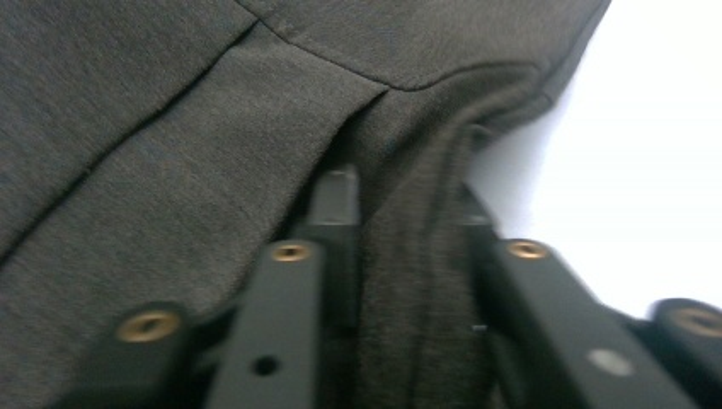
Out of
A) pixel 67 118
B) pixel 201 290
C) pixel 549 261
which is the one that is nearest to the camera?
pixel 549 261

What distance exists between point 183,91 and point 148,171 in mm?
45

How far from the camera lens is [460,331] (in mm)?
78

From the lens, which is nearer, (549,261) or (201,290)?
(549,261)

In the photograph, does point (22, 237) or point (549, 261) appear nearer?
point (549, 261)

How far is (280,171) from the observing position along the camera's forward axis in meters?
0.121

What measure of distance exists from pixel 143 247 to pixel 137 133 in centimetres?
5.6

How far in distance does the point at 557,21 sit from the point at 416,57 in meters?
0.067

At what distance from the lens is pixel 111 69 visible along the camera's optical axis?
149 mm

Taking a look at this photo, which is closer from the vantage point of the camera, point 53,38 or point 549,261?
point 549,261

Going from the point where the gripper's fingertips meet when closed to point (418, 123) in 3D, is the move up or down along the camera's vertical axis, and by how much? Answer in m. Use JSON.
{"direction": "up", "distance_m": 0.033}

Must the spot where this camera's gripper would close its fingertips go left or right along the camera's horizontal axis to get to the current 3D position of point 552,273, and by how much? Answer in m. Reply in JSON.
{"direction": "right", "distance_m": 0.026}

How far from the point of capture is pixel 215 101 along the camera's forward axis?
149mm

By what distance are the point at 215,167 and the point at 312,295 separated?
8.3 centimetres

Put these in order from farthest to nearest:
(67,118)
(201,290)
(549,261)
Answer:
(67,118) > (201,290) > (549,261)

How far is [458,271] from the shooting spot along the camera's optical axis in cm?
8.3

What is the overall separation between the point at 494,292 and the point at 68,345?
0.361ft

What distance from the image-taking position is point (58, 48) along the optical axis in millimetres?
142

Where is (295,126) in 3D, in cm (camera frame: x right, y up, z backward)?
(-2.3, 2.7, -13.0)

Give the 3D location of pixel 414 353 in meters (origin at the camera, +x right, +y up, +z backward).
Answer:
(0.012, -0.032, -0.080)

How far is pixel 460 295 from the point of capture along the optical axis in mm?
81

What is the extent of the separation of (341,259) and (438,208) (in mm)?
30

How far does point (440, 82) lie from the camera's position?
126mm

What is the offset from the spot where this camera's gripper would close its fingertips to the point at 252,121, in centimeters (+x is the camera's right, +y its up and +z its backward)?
(-4.8, 3.7, -2.4)

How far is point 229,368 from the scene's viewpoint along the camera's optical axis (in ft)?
0.161

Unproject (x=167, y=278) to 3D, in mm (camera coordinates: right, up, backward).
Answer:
(-55, -21, -106)

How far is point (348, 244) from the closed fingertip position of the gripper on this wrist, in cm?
3.4
